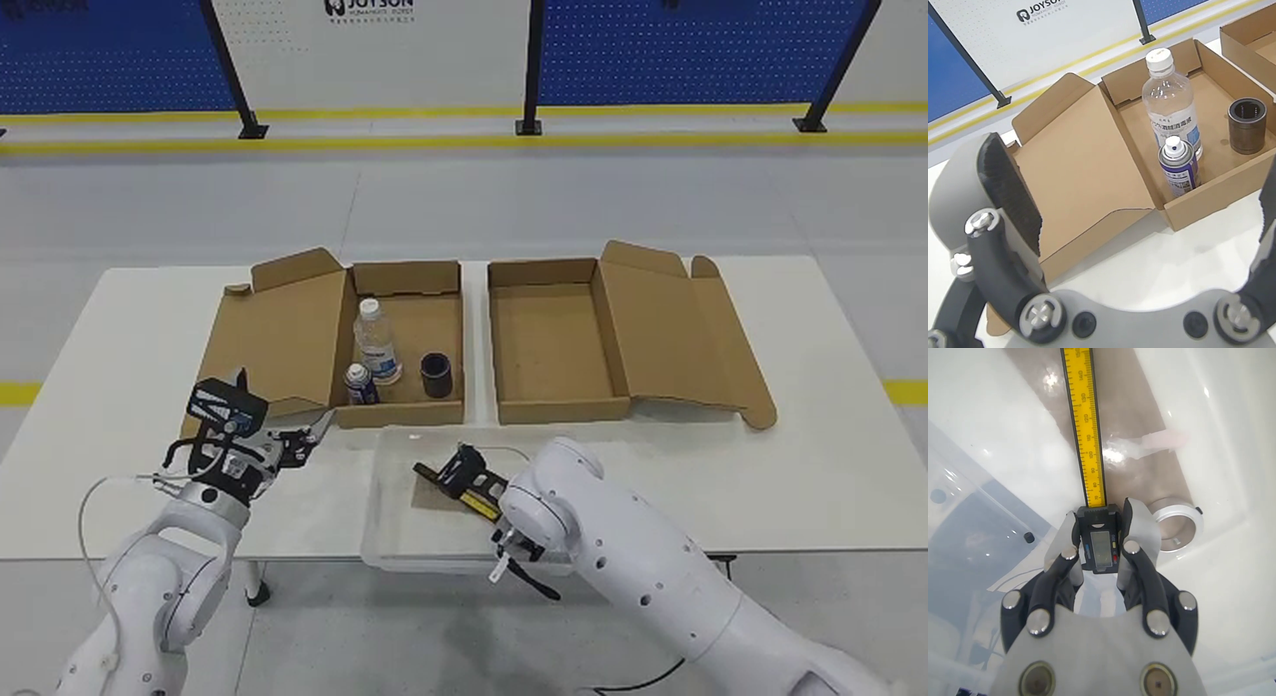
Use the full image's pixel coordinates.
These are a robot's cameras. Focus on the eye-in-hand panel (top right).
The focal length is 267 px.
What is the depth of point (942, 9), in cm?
194.1
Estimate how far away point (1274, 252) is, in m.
0.076
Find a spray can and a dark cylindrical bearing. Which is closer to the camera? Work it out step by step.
Spray can: pixel (1178, 167), depth ≈ 30.6 cm
Dark cylindrical bearing: pixel (1246, 124), depth ≈ 35.1 cm
Compare the depths: 30.6 < 35.1
Closer: spray can
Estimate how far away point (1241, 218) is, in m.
0.338
